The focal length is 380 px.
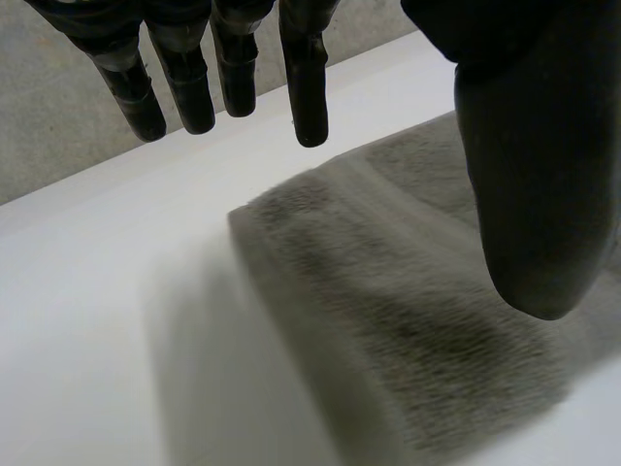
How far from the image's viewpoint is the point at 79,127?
54.3cm

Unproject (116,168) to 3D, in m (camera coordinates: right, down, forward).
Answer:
(-0.272, -0.095, 0.529)

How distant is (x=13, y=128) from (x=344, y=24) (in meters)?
0.54

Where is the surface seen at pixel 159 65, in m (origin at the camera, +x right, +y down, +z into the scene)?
(-0.224, -0.252, 0.559)

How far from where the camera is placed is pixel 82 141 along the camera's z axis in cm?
55.2

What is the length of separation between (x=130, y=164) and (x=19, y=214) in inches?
5.84

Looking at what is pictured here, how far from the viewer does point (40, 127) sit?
522 millimetres

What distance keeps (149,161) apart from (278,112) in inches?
7.44

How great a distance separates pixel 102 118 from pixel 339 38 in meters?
0.41

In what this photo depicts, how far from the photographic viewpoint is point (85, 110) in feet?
1.77

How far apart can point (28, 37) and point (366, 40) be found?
519 mm

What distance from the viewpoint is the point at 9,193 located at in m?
0.53

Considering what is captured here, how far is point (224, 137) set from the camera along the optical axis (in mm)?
512

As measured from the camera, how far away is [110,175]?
51.4 centimetres

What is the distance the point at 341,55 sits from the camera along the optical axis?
683 mm

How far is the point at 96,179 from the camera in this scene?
0.52 meters

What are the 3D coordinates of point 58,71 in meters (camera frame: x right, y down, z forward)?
(-0.340, -0.222, 0.507)

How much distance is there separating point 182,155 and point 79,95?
0.18 m
